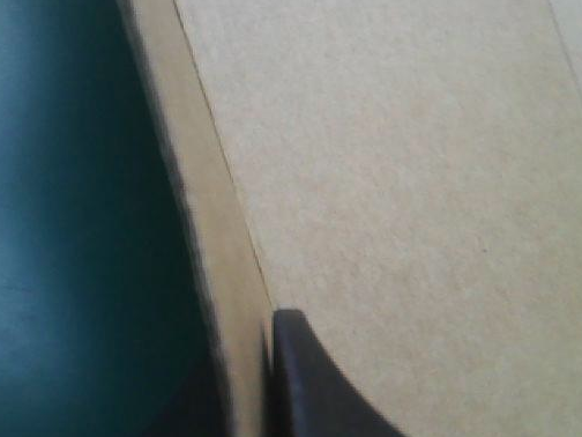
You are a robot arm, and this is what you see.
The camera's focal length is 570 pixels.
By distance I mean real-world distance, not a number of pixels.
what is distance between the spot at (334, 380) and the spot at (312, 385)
0.4 cm.
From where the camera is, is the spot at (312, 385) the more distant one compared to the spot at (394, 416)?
Nope.
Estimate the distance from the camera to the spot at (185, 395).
8.4 cm.
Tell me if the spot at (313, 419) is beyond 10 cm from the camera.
Nope.
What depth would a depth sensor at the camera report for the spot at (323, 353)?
9.7 cm.
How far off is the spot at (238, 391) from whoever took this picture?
8.5 cm.
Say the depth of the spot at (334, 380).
8.8 cm.
